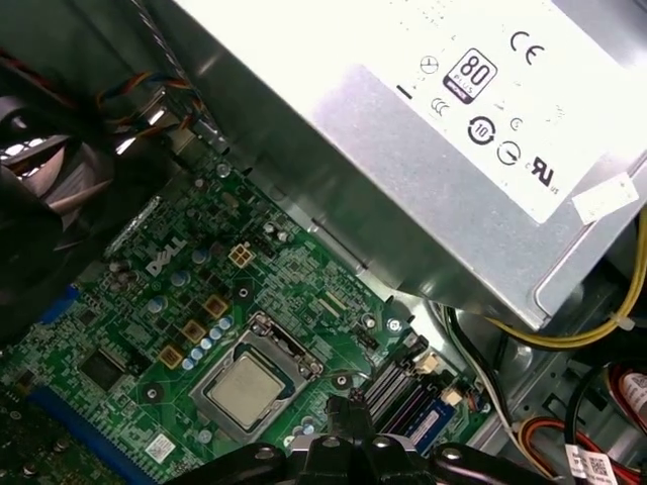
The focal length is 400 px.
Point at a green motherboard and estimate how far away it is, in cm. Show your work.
Location: (205, 341)
Edge pixels: (114, 445), (310, 234)
Span in the image = √((310 − 114)² + (445 − 234)²) = 288 px
Physical span ≈ 16.0 cm
Distance from the camera = focal length × physical span / span in the image = 400 × 16.0 / 288 = 22.2 cm
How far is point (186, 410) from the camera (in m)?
0.223
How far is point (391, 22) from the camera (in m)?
0.091
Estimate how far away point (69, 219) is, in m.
0.156
